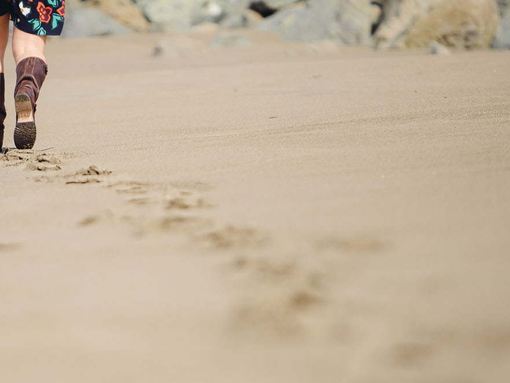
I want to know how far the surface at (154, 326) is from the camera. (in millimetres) 2762 mm.
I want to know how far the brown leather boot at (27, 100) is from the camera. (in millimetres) 4638 mm.
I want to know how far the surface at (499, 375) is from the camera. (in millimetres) 2571 mm.
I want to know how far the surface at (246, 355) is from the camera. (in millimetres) 2656 mm.
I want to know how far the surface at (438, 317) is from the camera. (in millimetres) 2730 mm.
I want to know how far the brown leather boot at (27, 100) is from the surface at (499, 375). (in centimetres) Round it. 251 cm.
